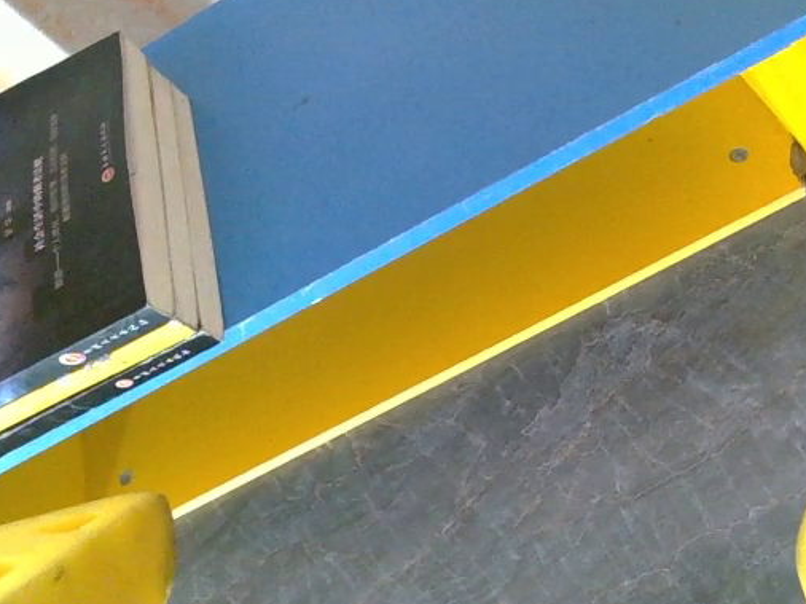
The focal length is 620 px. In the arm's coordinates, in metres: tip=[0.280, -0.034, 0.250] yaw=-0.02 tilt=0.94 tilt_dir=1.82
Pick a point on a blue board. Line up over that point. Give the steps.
Blue board: pixel (427, 61)
Going straight down, the gripper lands at: (653, 562)
Gap right in the picture ≈ -0.058 m
Gap up in the picture ≈ 0.196 m
Picture right, in the arm's axes = (cos(yaw), sin(yaw)) = (cos(-0.02), sin(-0.02)) = (1.000, -0.020)
Picture up, in the arm's axes = (-sin(yaw), cos(yaw)) = (0.020, 1.000)
Move = gap right × picture right + gap up × picture up = -0.058 × (1.000, -0.020) + 0.196 × (0.020, 1.000) = (-0.054, 0.197) m
Target = tip + move = (0.280, -0.034) + (-0.054, 0.197) = (0.226, 0.163) m
Distance to move = √((-0.054)² + 0.197²) = 0.204 m
Lined up already (within 0.02 m)? 0.204 ≥ 0.02, so no
